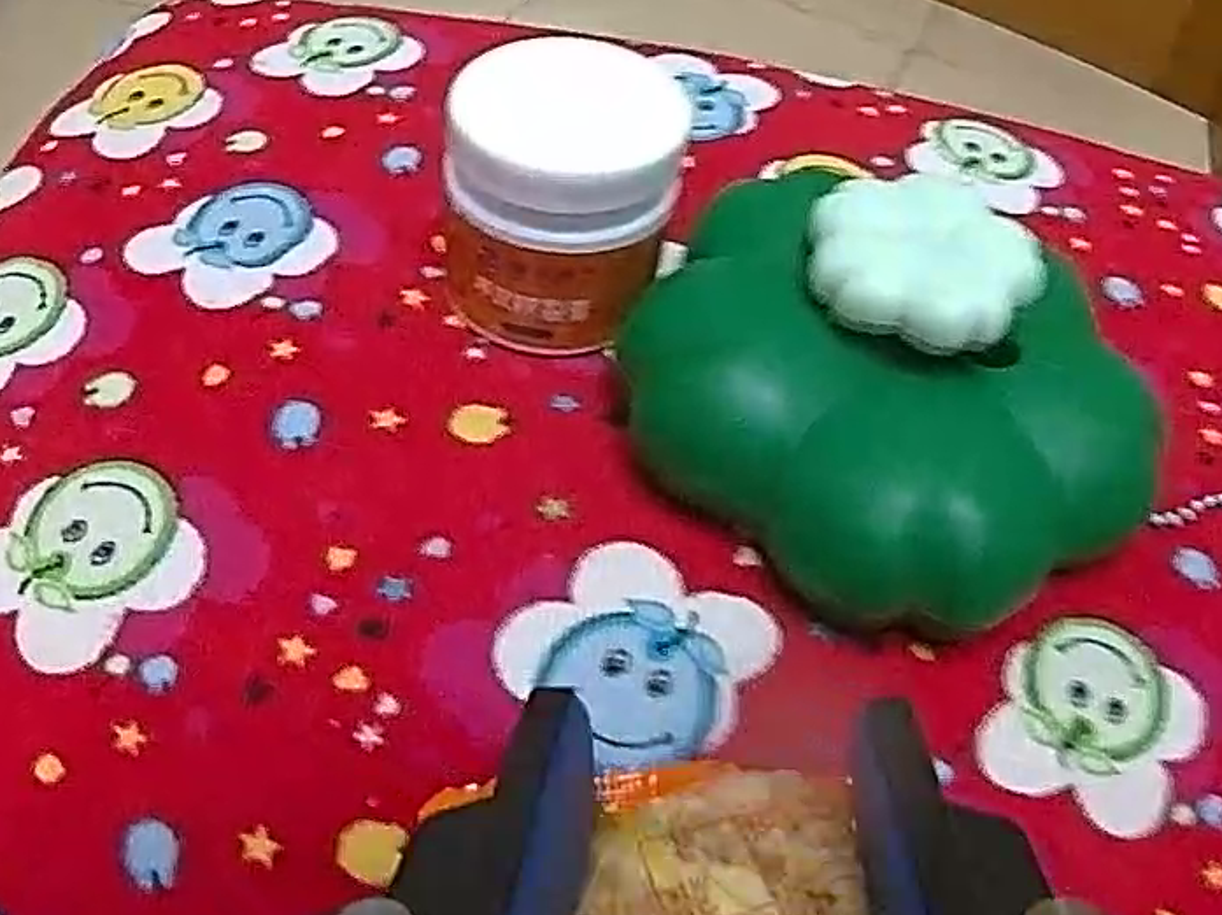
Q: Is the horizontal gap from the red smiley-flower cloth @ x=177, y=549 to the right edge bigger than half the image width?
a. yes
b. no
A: a
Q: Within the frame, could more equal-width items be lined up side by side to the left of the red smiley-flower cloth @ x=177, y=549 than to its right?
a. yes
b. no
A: b
